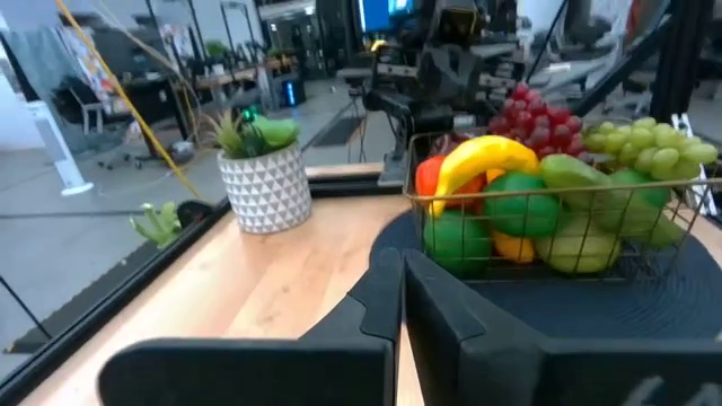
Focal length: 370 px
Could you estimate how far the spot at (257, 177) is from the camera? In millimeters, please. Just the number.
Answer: 541
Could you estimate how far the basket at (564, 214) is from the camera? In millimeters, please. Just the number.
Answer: 340
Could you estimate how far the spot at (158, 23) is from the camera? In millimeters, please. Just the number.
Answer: 4644
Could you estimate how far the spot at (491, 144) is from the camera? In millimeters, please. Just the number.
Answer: 356
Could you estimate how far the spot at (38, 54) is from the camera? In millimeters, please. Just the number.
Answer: 4329
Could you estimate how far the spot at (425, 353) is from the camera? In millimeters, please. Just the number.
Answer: 78
